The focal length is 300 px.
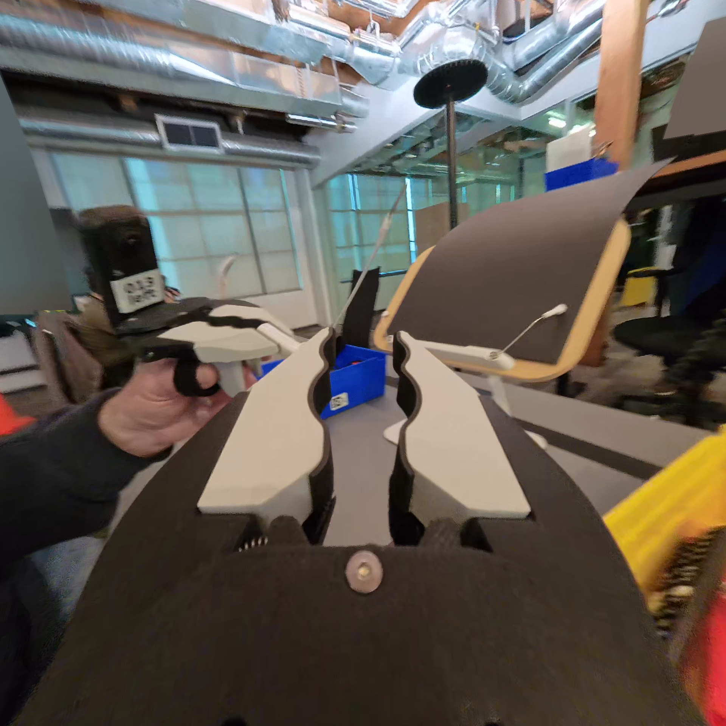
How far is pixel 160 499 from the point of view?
64 millimetres

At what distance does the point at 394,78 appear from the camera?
3.105 meters

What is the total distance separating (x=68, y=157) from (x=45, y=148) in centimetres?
20.1

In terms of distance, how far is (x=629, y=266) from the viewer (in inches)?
192.32

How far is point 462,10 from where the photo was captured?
8.412 ft

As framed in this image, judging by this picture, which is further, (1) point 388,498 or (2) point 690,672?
(1) point 388,498

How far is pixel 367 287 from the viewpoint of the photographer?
153.5cm

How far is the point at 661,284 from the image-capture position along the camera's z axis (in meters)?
1.519

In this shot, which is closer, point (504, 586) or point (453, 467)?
point (504, 586)

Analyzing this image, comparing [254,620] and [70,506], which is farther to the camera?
[70,506]

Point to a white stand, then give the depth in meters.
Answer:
(461, 355), 0.398 meters

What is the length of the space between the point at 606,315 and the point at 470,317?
2.614 m

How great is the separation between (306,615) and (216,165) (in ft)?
19.806

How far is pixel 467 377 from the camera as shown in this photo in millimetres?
791

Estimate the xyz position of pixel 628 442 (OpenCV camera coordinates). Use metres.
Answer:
(0.395, 0.119, 0.454)

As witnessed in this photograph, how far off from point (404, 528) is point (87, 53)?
378.7 centimetres

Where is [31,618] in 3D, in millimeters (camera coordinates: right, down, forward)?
(-336, 259, 309)

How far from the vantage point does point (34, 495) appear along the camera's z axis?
278 mm
